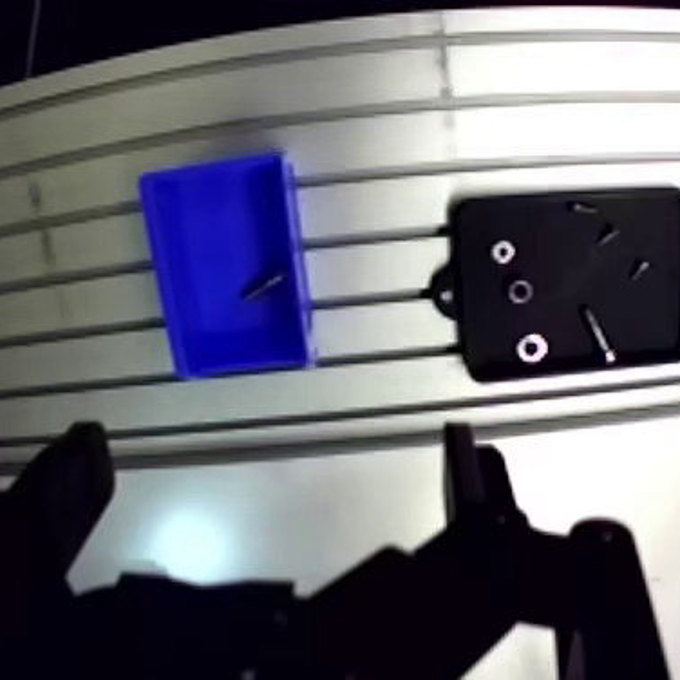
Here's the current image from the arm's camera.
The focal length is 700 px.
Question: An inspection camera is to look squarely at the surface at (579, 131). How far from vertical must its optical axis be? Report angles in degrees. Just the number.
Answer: 0

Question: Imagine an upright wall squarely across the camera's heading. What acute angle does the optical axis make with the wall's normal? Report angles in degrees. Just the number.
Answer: 72

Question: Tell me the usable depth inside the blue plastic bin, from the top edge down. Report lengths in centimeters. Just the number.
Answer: 7

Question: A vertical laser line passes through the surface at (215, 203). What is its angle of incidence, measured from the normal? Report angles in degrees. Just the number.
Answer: 2

